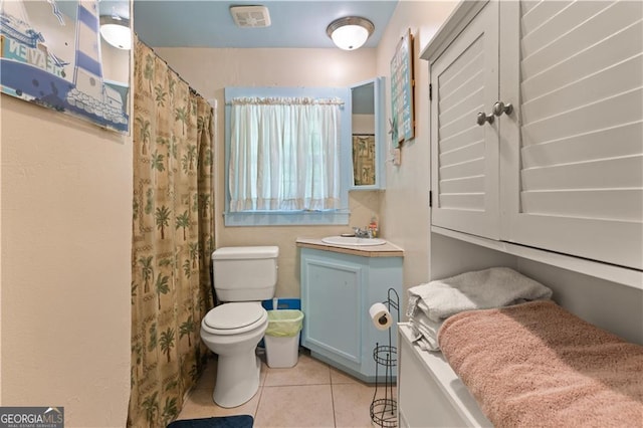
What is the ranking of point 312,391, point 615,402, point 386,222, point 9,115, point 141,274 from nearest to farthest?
point 615,402 < point 9,115 < point 141,274 < point 312,391 < point 386,222

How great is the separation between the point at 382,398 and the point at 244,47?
9.23ft

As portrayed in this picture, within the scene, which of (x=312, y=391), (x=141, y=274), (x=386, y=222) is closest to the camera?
(x=141, y=274)

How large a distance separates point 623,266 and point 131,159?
52.0 inches

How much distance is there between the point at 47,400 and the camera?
2.20 ft

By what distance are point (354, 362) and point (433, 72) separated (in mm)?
1690

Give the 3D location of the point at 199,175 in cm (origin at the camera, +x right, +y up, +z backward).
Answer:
(-94, 30, -210)

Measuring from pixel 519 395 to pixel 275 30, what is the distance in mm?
2450

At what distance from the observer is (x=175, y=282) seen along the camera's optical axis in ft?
5.18

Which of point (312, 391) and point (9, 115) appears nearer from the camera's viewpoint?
point (9, 115)

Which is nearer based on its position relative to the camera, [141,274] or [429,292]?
[429,292]

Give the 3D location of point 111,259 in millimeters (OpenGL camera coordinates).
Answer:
(-692, -150, -895)

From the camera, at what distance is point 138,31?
83.3 inches

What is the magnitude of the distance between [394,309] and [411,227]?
53cm

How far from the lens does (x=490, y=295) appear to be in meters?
0.77

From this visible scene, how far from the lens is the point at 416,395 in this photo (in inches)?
32.8

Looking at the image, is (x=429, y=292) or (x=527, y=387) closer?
(x=527, y=387)

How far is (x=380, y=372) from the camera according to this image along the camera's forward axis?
5.69 feet

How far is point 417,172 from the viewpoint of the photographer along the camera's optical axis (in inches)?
58.9

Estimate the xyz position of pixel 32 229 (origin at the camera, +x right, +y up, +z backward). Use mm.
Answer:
(-674, -36, -635)

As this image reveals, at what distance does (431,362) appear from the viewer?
0.74 m

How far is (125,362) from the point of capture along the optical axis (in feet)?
3.18

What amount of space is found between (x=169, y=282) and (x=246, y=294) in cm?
67
